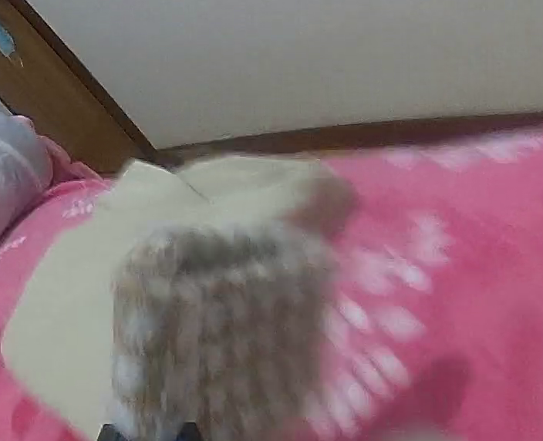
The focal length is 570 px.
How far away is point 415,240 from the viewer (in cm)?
28.9

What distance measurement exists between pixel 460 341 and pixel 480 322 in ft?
0.04

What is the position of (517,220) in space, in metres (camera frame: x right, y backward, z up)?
(0.123, -0.269, 0.004)

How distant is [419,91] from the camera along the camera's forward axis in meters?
1.31

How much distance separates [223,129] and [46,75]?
2.494ft

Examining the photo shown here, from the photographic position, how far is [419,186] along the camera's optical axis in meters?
0.32

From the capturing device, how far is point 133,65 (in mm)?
1784

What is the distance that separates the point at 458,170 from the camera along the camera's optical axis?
311 millimetres

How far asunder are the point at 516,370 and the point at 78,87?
2128mm

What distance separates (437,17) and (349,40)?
24.5 centimetres

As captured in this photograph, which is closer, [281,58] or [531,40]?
[531,40]

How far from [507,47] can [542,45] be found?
0.08 meters

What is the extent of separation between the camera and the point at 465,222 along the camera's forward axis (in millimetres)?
283

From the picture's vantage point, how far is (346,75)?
1.39 metres

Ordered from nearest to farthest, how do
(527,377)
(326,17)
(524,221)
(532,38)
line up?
(527,377)
(524,221)
(532,38)
(326,17)

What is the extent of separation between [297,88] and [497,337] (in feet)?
4.42

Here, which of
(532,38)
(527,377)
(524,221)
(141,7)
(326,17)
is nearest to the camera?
(527,377)

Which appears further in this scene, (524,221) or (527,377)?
(524,221)

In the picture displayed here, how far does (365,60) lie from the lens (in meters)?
1.32

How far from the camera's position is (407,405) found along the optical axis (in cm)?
22.4

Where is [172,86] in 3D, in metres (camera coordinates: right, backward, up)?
(-0.298, -1.785, 0.428)

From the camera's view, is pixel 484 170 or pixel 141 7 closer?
pixel 484 170

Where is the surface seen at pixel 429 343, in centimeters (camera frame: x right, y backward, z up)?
(7.0, -24.2, -5.1)
